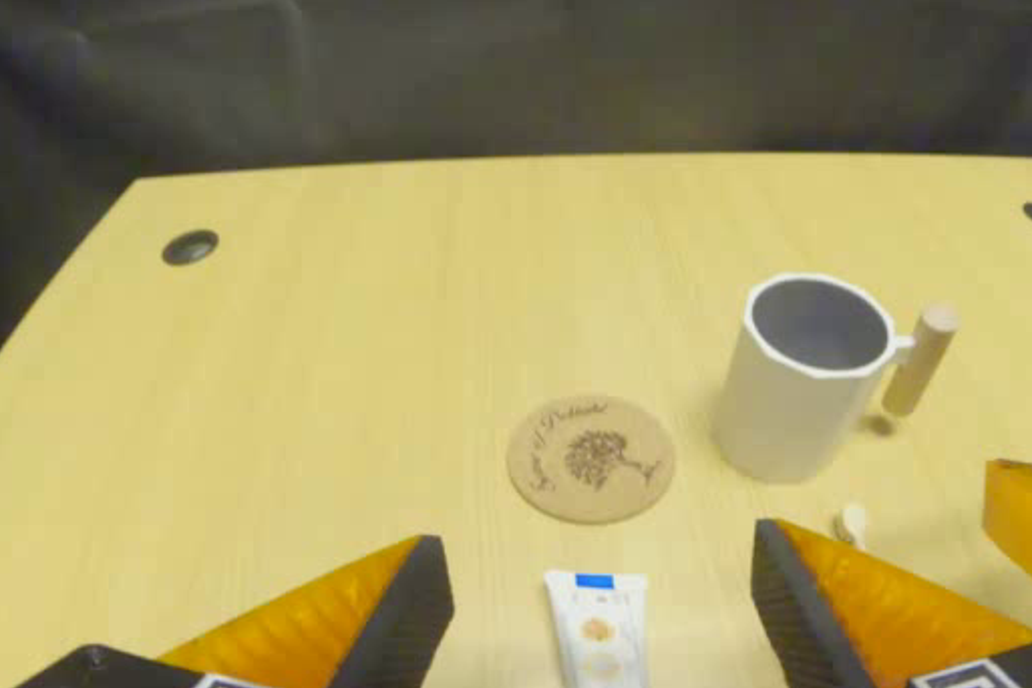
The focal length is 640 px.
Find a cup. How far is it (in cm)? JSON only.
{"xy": [819, 342], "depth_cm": 35.1}
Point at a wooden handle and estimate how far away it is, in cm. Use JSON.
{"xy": [936, 328], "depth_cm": 32.1}
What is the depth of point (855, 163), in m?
0.724
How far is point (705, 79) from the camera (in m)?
0.743
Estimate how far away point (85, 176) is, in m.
0.675
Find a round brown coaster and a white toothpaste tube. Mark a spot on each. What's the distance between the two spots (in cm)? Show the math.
Round brown coaster: pixel (586, 443), depth ≈ 38.2 cm
White toothpaste tube: pixel (596, 600), depth ≈ 28.7 cm
Offset in the image plane ≈ 7.0 cm
Depth offset = 38.2 - 28.7 = 9.5 cm
Straight-line distance = √(offset in the image plane² + depth offset²) = √(7.0² + 9.5²) = 11.8 cm
